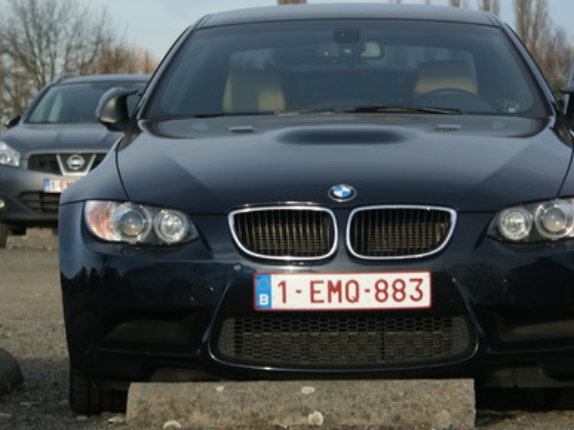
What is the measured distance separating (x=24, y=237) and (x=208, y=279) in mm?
11559

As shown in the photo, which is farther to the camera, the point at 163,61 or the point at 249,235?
the point at 163,61

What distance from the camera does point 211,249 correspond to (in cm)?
514

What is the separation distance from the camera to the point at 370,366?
5.18 metres

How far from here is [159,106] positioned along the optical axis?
6569 mm

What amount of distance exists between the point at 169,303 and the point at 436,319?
857 mm

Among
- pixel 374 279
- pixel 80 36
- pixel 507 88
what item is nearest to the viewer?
pixel 374 279

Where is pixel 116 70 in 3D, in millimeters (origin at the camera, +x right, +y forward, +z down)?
(-7580, 71566, -6430)

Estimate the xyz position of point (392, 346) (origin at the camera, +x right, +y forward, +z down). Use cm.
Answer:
(34, 517, 42)

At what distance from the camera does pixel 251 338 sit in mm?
5196

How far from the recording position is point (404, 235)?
5125 mm

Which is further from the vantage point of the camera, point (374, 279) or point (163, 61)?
point (163, 61)

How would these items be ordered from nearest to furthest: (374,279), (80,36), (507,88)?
(374,279), (507,88), (80,36)

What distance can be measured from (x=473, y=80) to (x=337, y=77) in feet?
1.85

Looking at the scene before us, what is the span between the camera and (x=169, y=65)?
22.3 feet

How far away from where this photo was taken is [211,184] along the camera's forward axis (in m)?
5.29

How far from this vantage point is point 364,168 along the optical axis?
529 cm

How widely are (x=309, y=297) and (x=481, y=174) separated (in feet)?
2.44

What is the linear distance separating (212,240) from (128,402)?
632 mm

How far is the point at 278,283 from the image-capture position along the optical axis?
16.6 ft

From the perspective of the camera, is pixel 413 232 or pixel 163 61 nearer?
pixel 413 232

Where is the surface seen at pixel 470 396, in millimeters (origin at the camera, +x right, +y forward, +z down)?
(590, 5145, 583)

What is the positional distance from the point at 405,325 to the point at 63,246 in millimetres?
1212
